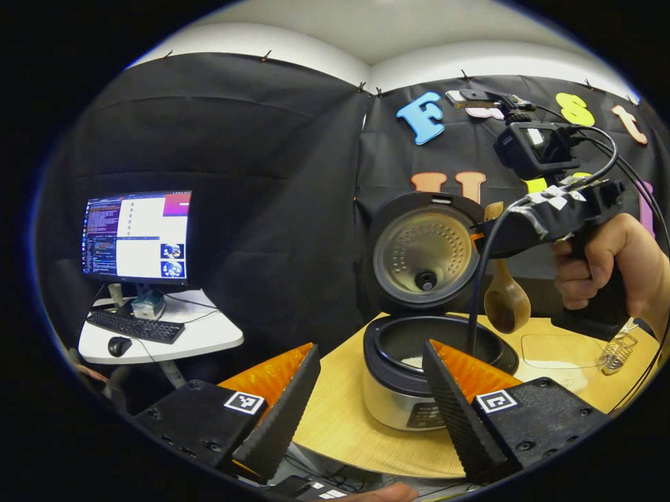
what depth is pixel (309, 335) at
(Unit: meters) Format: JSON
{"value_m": 0.951}
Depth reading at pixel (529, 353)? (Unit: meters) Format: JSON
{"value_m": 0.319}
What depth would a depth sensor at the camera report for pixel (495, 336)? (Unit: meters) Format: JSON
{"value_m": 0.242}
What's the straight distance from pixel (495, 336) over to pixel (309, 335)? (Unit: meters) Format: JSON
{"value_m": 0.846}
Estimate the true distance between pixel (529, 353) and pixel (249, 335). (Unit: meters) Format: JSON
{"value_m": 0.972}
